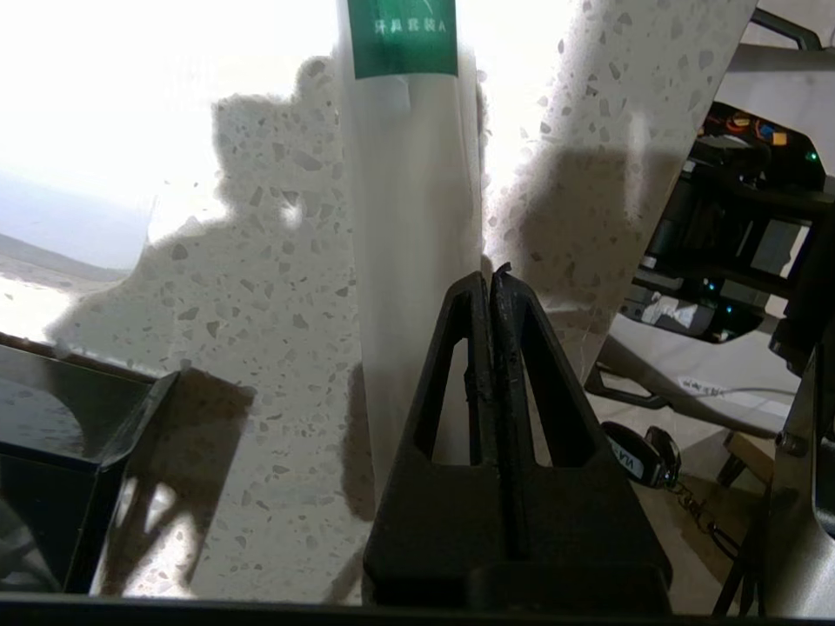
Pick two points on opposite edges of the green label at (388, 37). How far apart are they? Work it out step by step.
True span ≈ 2.3 cm
Endpoints: (351, 39), (456, 36)
Apparent span = √((456 - 351)² + (39 - 36)²) = 105 px
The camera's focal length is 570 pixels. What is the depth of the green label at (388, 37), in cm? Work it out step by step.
Depth = focal length · true span / apparent span = 570 · 2.3 / 105 = 12.5 cm
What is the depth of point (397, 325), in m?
0.143
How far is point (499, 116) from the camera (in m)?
0.145
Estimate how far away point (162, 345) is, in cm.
14.9
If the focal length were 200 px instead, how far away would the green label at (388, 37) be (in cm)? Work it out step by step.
Depth = focal length · true span / apparent span = 200 · 2.3 / 105 = 4.4 cm
